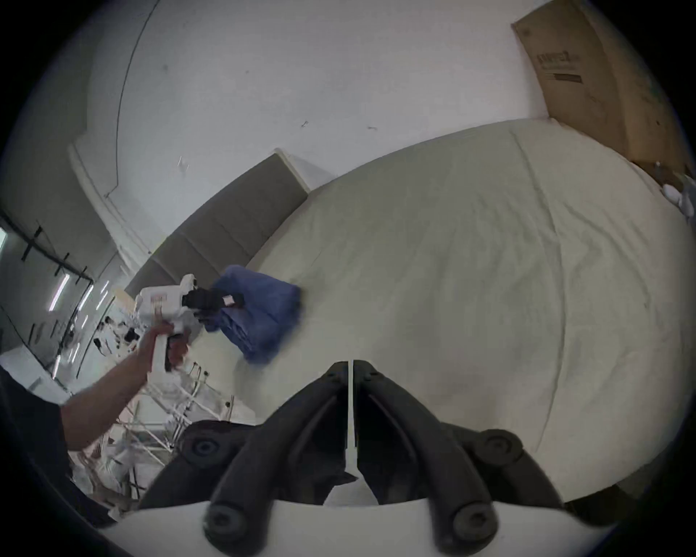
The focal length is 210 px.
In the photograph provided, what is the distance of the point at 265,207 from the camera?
39.43 inches

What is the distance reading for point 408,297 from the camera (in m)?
0.28

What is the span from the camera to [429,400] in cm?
17.2

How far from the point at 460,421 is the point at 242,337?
37.5 cm

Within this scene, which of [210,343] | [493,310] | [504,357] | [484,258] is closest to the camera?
[504,357]

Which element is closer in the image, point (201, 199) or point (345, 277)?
point (345, 277)

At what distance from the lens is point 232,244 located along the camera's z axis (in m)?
0.84

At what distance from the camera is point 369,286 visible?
336 mm

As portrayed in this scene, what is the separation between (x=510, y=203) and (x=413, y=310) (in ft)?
0.88

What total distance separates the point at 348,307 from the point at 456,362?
0.615 feet

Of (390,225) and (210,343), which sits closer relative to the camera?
(390,225)

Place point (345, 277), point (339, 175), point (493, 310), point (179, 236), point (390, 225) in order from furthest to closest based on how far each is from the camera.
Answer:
point (339, 175)
point (179, 236)
point (390, 225)
point (345, 277)
point (493, 310)

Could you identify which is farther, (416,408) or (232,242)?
(232,242)

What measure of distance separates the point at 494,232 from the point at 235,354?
0.58m

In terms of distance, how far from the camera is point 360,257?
408 mm

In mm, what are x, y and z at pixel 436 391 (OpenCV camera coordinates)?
(88, 112, 174)

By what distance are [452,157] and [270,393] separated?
2.539 feet

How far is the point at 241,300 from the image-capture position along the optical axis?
14.83 inches

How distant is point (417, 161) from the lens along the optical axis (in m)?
0.65

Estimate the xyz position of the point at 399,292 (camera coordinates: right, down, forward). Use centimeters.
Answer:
(7.5, 2.0, 29.3)

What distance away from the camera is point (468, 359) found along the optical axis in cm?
17.7

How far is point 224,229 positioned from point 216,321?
0.62 metres

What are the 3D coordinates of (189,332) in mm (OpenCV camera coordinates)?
(-321, 108, 326)
